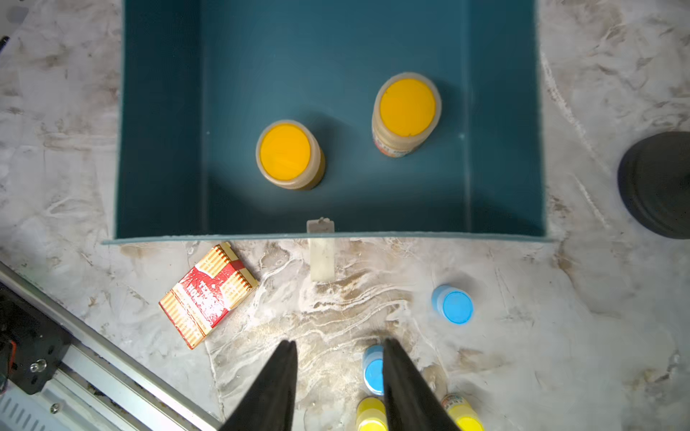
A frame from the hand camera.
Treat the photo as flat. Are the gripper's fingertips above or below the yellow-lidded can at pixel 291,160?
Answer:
The gripper's fingertips appear below the yellow-lidded can at pixel 291,160 in the photo.
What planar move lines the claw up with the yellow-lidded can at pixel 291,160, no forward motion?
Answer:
The move is 2.7 centimeters left and 5.4 centimeters up.
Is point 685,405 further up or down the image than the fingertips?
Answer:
In the image, point 685,405 appears further down.
